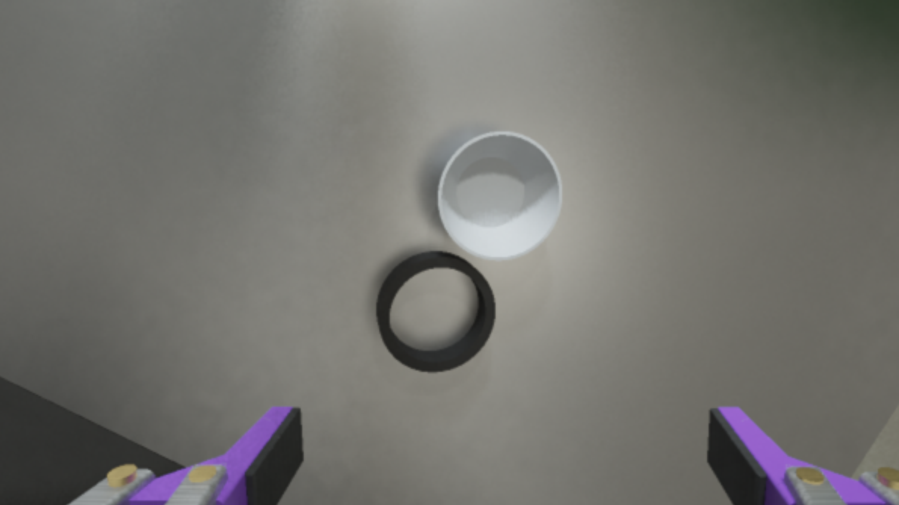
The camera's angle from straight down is 16 deg.
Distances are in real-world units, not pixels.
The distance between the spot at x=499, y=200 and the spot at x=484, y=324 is 101 mm.
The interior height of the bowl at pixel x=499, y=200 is 32 mm.
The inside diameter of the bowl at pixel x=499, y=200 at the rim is 95 mm.
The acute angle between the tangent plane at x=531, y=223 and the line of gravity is 31 deg.
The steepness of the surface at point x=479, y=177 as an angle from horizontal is 0 deg.
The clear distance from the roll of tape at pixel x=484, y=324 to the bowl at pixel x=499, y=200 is 12 mm.
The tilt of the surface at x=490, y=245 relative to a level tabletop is 61 deg.
